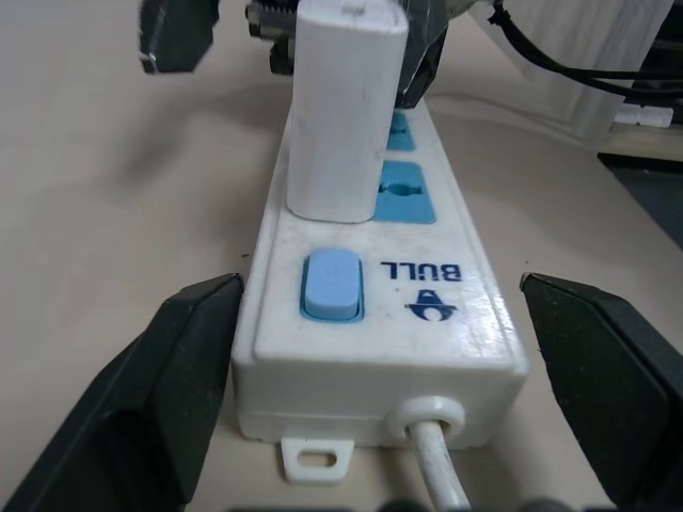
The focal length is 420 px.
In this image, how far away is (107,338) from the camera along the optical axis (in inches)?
4.51

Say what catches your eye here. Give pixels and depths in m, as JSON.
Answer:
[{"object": "strip", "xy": [378, 340], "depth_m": 0.082}, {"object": "blue switch", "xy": [328, 286], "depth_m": 0.089}]

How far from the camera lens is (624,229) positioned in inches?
7.33

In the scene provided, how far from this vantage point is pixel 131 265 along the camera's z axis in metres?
0.136

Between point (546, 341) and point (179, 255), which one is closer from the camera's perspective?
point (546, 341)

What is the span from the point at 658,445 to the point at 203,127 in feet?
0.689

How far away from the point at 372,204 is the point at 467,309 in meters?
0.037

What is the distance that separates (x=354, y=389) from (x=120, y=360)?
1.68 inches

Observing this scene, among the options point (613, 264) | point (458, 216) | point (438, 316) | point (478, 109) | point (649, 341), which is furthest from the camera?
point (478, 109)

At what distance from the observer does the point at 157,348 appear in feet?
0.216

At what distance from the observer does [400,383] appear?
82 millimetres

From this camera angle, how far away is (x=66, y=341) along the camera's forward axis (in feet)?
0.369

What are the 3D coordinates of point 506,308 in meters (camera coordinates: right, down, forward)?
(0.036, 0.011, 0.092)

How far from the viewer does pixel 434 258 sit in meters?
0.102

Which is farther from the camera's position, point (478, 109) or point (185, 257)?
point (478, 109)

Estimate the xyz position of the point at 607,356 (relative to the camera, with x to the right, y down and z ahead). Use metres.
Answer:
(0.045, 0.017, 0.071)

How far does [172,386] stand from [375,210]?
6.9 cm

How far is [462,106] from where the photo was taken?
0.273 metres
